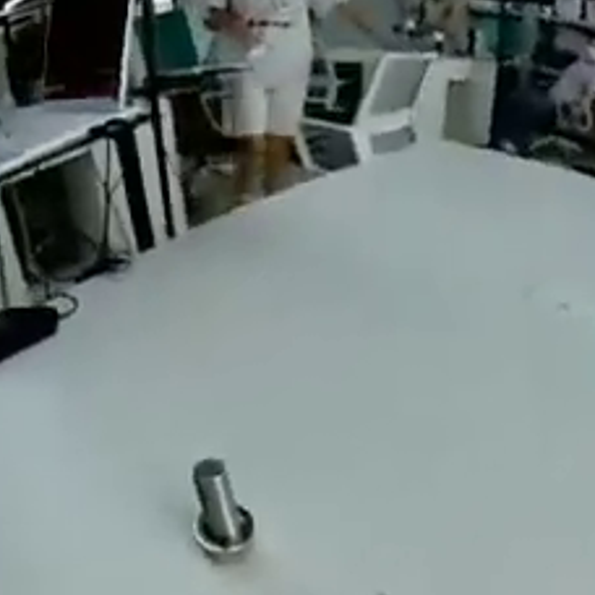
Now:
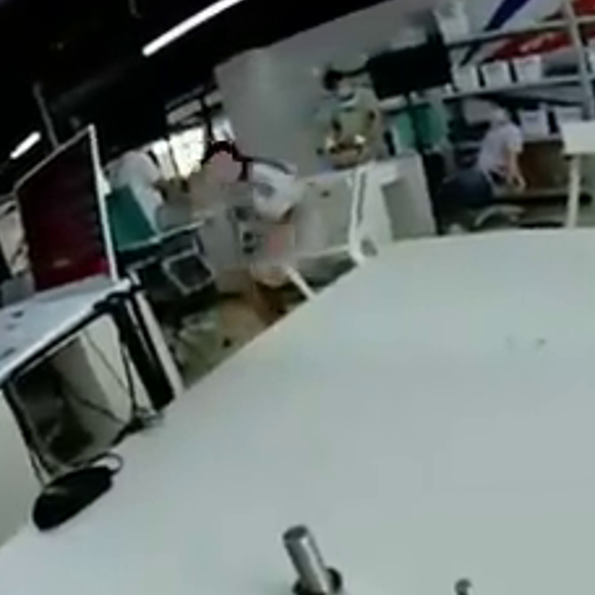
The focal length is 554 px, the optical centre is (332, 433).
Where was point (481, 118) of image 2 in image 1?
[570, 49]
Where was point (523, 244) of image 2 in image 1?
[571, 188]
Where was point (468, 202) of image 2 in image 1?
[529, 123]
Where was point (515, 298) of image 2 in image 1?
[546, 246]
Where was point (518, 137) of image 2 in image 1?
out of view
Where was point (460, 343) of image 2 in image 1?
[472, 276]
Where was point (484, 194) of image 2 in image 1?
[547, 121]
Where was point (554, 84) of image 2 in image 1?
out of view
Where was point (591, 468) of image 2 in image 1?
[566, 481]
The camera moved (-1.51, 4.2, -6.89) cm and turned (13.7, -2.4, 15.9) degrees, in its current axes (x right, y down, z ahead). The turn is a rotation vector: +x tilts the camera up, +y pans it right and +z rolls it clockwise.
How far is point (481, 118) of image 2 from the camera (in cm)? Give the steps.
Match in image 1: (570, 49)
Lens distortion: too large to triangulate
Depth by eye ≈ 443.3 cm
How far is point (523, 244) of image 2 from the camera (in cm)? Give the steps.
Match in image 1: (571, 188)
Lens distortion: too large to triangulate
Depth by eye ≈ 102.6 cm
